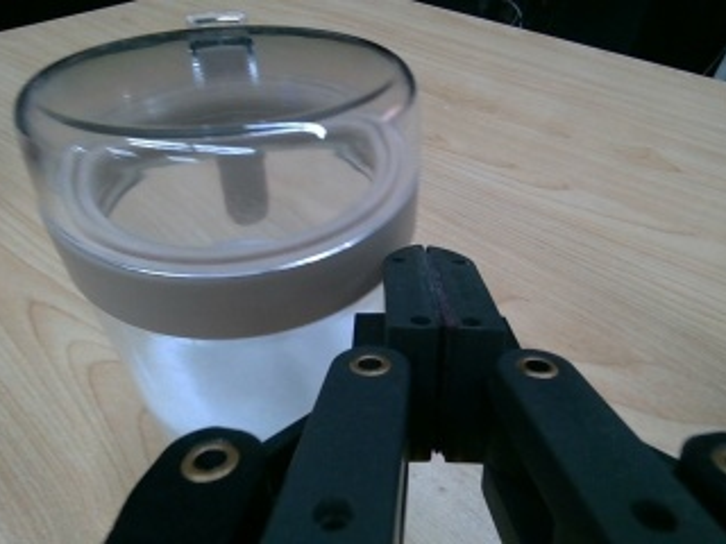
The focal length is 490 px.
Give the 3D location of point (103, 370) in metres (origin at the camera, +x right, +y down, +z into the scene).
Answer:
(-0.092, 0.035, 0.177)

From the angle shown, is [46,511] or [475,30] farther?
[475,30]

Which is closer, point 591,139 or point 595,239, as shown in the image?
point 595,239

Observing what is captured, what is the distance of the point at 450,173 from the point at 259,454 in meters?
0.237

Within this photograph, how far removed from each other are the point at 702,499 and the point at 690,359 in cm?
15.8

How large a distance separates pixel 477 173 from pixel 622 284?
0.101 metres

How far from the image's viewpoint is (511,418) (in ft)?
0.218

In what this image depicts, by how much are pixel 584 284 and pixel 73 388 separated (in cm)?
20.3

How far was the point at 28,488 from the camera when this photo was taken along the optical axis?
14.7 centimetres

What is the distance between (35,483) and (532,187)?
24.9cm

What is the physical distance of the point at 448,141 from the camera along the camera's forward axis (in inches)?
11.85

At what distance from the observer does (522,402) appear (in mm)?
64

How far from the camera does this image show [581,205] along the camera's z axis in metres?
0.255

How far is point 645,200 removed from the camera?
260 mm

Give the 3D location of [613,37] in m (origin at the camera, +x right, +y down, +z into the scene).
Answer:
(0.712, -0.667, 1.363)

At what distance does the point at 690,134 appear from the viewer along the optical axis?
31.5 cm

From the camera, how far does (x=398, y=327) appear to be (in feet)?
0.261

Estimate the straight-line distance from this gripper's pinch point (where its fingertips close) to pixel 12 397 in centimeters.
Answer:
14.7

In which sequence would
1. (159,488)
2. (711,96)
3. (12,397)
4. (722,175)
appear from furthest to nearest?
(711,96) → (722,175) → (12,397) → (159,488)

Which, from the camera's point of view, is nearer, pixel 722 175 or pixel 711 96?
pixel 722 175

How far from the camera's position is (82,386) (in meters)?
0.172

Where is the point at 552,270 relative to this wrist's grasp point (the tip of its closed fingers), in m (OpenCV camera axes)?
(0.072, -0.007, 0.107)

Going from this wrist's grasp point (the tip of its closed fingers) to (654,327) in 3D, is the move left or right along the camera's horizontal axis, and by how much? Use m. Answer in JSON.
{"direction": "right", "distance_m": 0.105}

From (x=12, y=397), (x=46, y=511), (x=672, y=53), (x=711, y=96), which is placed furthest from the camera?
(x=672, y=53)

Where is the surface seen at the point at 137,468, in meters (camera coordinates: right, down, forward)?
(-0.068, 0.060, 0.152)

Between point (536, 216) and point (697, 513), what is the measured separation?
21.6cm

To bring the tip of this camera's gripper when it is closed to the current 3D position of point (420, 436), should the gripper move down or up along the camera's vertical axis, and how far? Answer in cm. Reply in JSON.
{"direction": "down", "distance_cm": 2.1}
